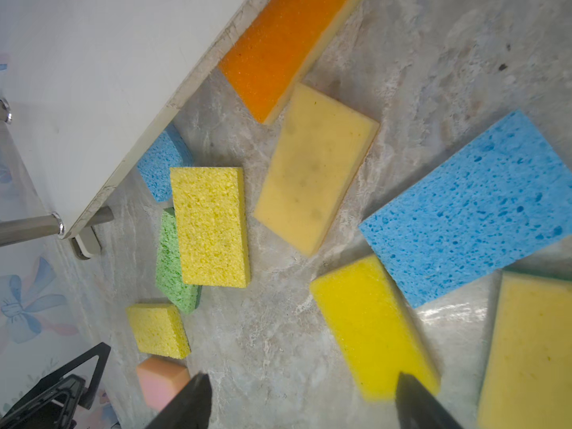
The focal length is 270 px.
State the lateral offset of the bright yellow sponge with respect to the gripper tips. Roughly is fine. About 6 cm right.
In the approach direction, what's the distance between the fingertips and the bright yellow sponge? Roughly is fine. 11 cm or so.
